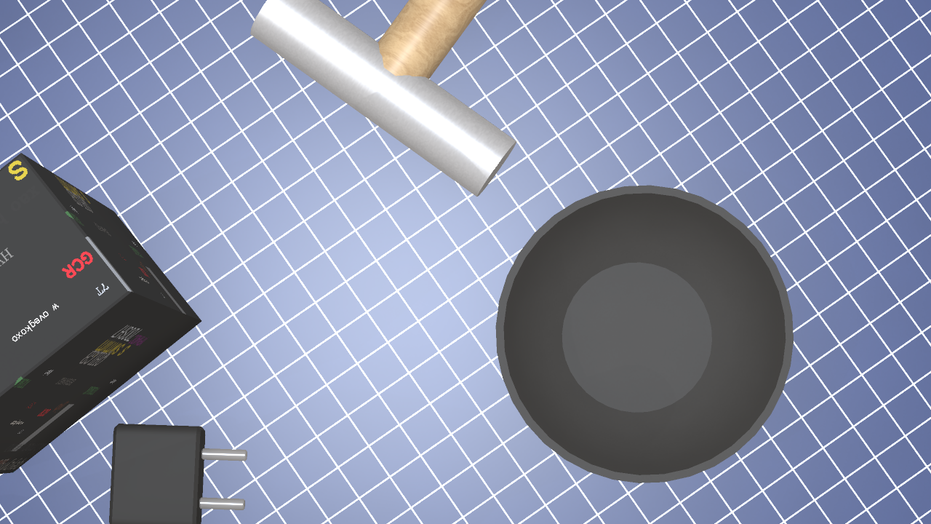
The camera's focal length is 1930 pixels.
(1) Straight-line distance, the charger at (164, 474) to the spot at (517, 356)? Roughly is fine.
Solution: 143 mm
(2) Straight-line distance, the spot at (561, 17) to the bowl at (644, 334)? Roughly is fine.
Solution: 131 mm
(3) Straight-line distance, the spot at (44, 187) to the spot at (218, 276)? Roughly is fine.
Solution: 170 mm
